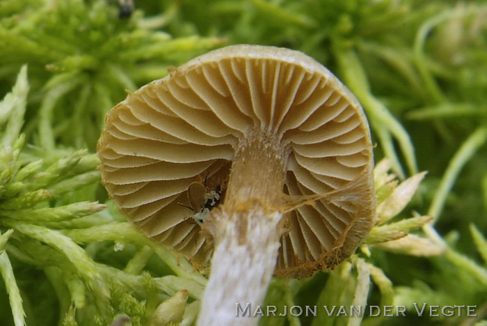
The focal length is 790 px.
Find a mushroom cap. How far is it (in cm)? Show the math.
Pixel: (212, 135)
Edges: (101, 133), (371, 168)
Size in the image = √((371 - 101)² + (168 - 133)²) = 272 px
Real size ≈ 2.1 cm
Distance from the camera = focal length × real size / size in the image = 790 × 2.1 / 272 = 6.1 cm
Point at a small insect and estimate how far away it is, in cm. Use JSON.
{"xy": [202, 200], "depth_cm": 6.2}
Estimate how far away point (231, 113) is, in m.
0.06
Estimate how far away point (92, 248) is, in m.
0.06
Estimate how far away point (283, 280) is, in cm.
6.4
